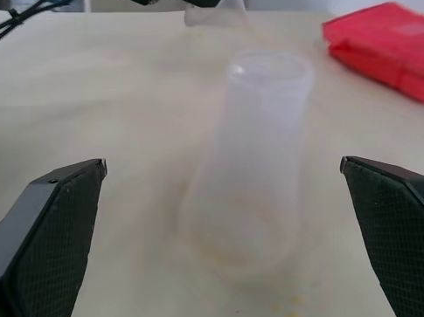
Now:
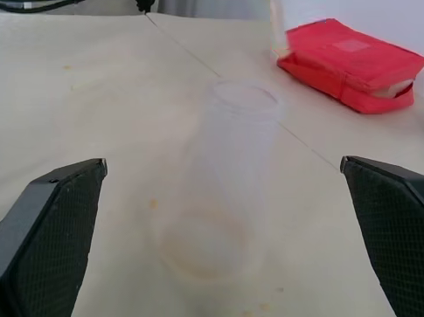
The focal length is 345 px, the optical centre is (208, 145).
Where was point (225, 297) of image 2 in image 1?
[251, 289]
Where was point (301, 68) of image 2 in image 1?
[354, 55]
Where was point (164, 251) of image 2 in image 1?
[191, 239]
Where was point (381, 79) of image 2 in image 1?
out of view
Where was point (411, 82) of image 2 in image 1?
out of view
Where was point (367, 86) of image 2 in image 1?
out of view
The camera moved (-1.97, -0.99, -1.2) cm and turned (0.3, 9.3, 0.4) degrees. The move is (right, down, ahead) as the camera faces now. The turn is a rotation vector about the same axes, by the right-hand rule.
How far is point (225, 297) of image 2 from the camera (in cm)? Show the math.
Match in image 1: (251, 289)
Lens distortion: small
With the camera's turn undone = (251, 289) rotated by (-0.3, -9.3, -0.4) degrees = (196, 290)
Shift in x = 196 − 225 = -29 px
Pixels from centre = 196 − 208 = -12 px
Depth = (focal length × move right − pixels from centre × move ahead) ÷ shift = (345 × (-1.97) − (-12) × (-1.2)) ÷ (-29) = (-679.65 − 14.4) ÷ (-29) = -694.05 ÷ (-29) = 23.9 cm
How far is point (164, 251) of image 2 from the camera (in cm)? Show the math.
Match in image 1: (191, 239)
Lens distortion: small
With the camera's turn undone = (191, 239) rotated by (-0.3, -9.3, -0.4) degrees = (135, 243)
Shift in x = 135 − 164 = -29 px
Pixels from centre = 135 − 208 = -73 px
Depth = (focal length × move right − pixels from centre × move ahead) ÷ shift = (345 × (-1.97) − (-73) × (-1.2)) ÷ (-29) = (-679.65 − 87.6) ÷ (-29) = -767.25 ÷ (-29) = 26.5 cm
